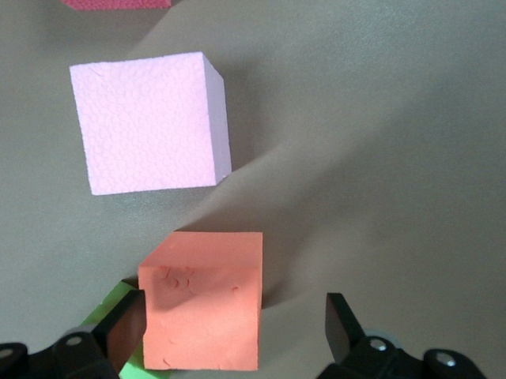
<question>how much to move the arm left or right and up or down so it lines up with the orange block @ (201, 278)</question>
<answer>left 1.7 centimeters / up 2.0 centimeters</answer>
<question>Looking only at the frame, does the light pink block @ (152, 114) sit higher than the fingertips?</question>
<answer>yes</answer>
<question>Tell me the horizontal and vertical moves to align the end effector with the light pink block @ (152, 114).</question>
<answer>left 3.6 centimeters / up 10.0 centimeters</answer>
